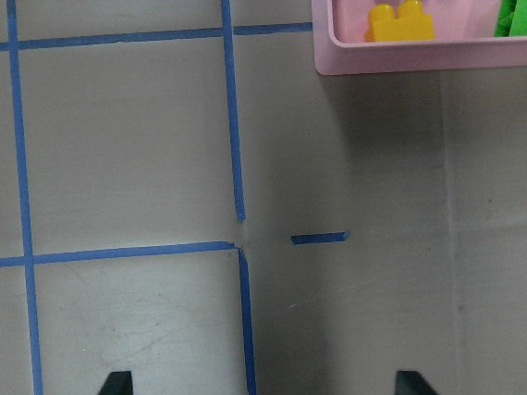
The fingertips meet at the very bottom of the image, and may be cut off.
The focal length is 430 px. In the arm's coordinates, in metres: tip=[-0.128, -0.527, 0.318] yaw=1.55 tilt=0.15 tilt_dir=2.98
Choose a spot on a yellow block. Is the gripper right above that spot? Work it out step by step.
Yellow block: pixel (412, 25)
Going straight down, the gripper lands at: (241, 284)
Error right in the image ≈ 0.189 m
Error up in the image ≈ 0.277 m
Image right, in the arm's axes = (cos(yaw), sin(yaw)) = (cos(1.55), sin(1.55)) = (0.021, 1.000)
Image up, in the arm's axes = (-sin(yaw), cos(yaw)) = (-1.000, 0.021)
Move = error right * image right + error up * image up = 0.189 * (0.021, 1.000) + 0.277 * (-1.000, 0.021) = (-0.273, 0.195) m
New position = tip + move = (-0.128, -0.527) + (-0.273, 0.195) = (-0.401, -0.332) m
Length of the move = sqrt((-0.273)^2 + 0.195^2) = 0.335 m
Lined up (within 0.02 m)? 0.335 >= 0.02, so no
